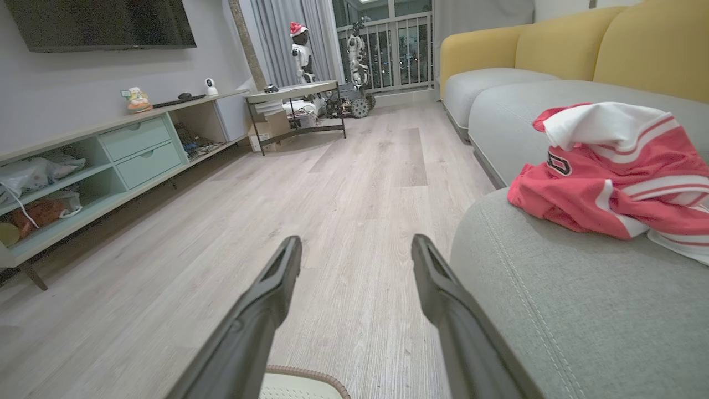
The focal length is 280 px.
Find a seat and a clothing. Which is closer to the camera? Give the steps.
Seat: at (582, 310), depth ≈ 26.5 cm
Clothing: at (609, 171), depth ≈ 31.4 cm
Depths: 26.5 < 31.4
Closer: seat
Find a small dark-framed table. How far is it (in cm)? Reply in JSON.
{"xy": [303, 90], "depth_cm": 226.9}
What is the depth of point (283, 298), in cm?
9.5
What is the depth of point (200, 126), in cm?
219.1
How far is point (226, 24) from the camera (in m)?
2.861
